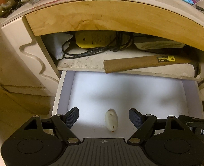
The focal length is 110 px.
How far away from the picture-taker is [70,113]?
11.5cm

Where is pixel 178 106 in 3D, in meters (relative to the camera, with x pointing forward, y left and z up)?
(0.283, -0.261, -0.078)

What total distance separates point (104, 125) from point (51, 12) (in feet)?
0.917

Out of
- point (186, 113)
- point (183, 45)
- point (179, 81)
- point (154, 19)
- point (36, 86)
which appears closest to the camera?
point (154, 19)

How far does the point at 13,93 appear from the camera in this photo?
0.436 meters

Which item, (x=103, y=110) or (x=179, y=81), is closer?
(x=103, y=110)

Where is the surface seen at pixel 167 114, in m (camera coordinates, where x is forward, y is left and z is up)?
(0.274, -0.204, -0.099)

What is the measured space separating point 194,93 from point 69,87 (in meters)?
0.409

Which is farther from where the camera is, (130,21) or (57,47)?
(57,47)

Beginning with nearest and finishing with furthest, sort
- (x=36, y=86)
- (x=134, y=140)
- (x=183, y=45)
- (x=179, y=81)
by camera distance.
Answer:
(x=134, y=140) → (x=183, y=45) → (x=179, y=81) → (x=36, y=86)

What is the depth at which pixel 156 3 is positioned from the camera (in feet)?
0.294

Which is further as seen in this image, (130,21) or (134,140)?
(130,21)

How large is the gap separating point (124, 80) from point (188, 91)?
247 millimetres

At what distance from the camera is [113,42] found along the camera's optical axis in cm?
24.7

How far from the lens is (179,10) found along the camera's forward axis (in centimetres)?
8.7

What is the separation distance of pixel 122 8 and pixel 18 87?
1.729 feet

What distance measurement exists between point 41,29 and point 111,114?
25.2 cm

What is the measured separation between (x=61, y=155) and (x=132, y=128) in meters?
0.258

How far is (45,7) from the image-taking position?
0.102 meters

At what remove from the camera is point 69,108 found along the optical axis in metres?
0.295

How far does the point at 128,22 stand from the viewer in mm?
123

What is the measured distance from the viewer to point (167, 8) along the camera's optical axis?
0.089 meters

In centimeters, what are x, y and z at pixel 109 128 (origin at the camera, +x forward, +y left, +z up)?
(24.8, -1.9, -11.4)
